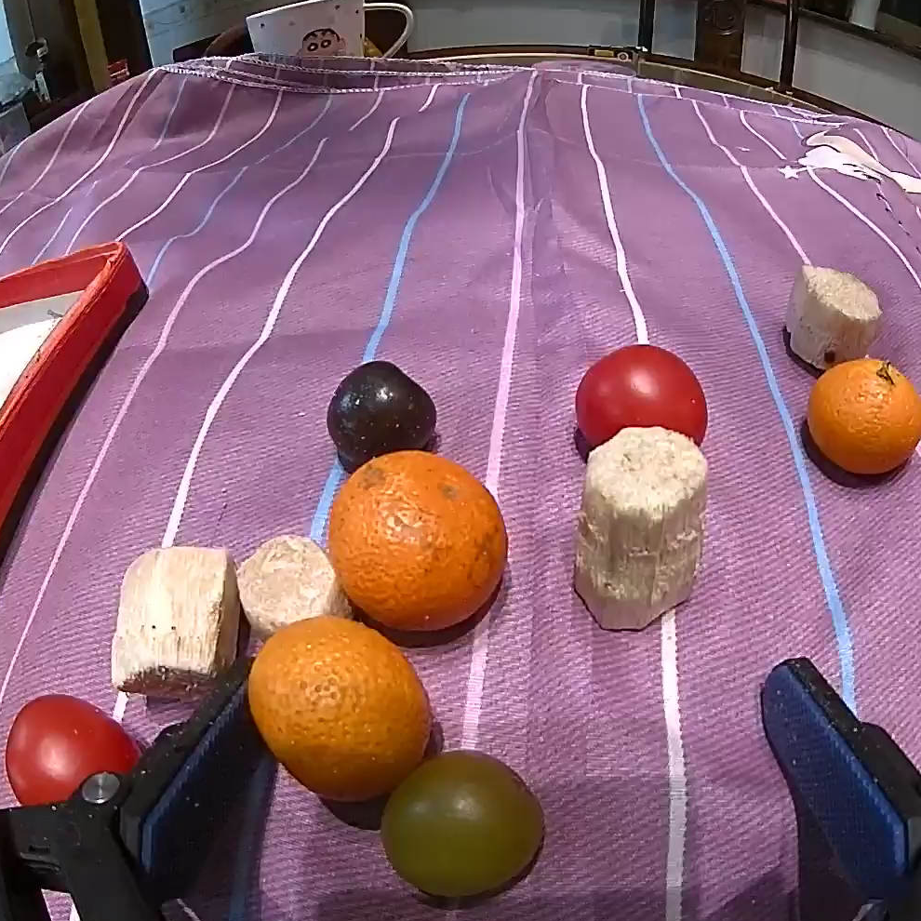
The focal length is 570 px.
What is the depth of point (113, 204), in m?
0.245
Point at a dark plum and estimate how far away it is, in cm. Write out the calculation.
Location: (380, 415)
Opposite edges: (327, 427), (429, 395)
Apparent size = √((429 - 327)² + (427 - 395)²) = 107 px
Actual size ≈ 2.7 cm
Depth = focal length · actual size / apparent size = 570 · 2.7 / 107 = 14.4 cm
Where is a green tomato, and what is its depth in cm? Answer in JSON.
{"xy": [460, 822], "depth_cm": 7.7}
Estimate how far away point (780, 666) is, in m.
0.102
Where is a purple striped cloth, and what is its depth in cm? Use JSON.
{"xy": [527, 241], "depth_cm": 20.6}
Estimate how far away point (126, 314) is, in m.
0.185
